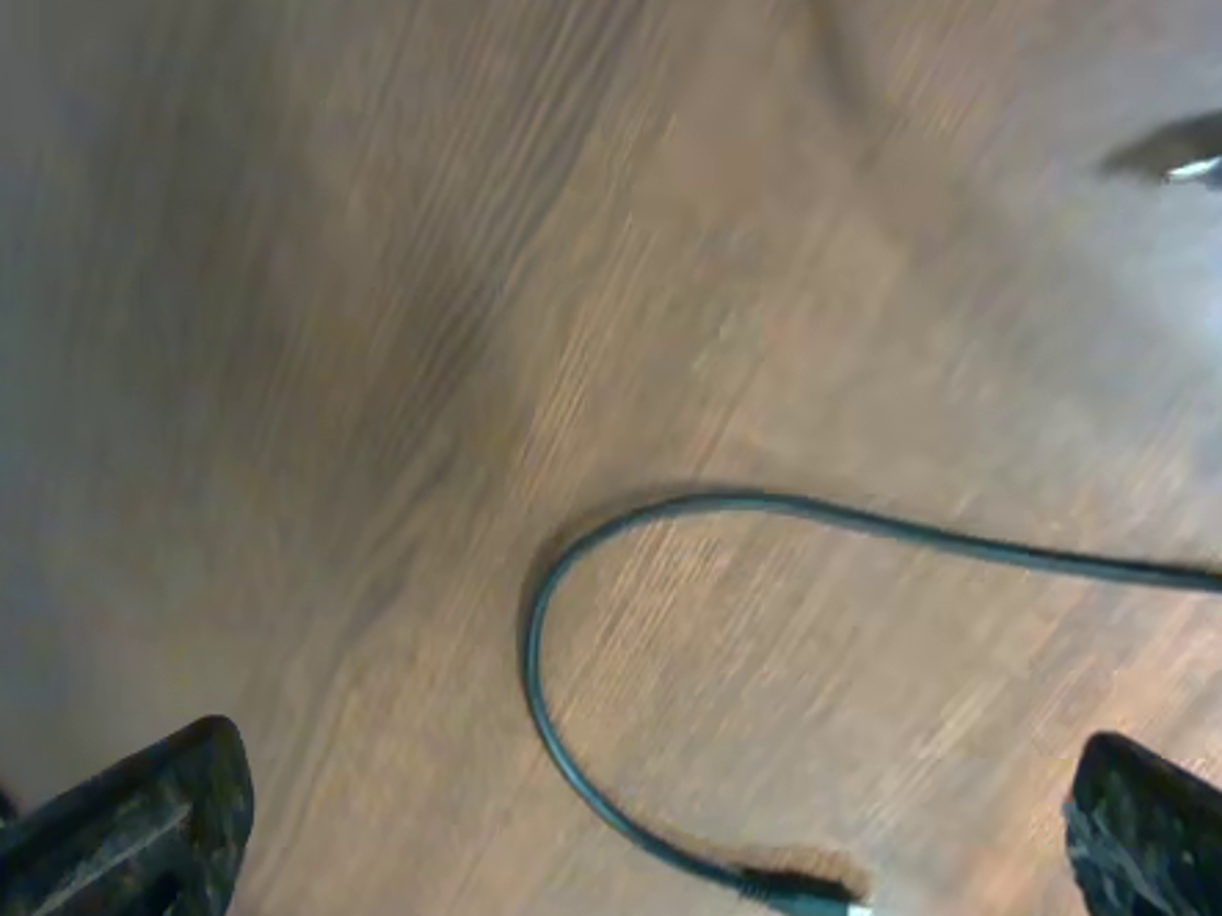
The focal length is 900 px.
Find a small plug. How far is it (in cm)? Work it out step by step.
Location: (795, 892)
Edges: (751, 884), (872, 915)
Apparent size = sqrt((872 - 751)**2 + (915 - 884)**2) = 125 px
Real size ~ 4.3 cm
Depth = focal length * real size / apparent size = 900 * 4.3 / 125 = 31.0 cm
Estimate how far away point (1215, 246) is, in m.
0.232
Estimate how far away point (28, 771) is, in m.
0.409
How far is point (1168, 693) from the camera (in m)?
0.266
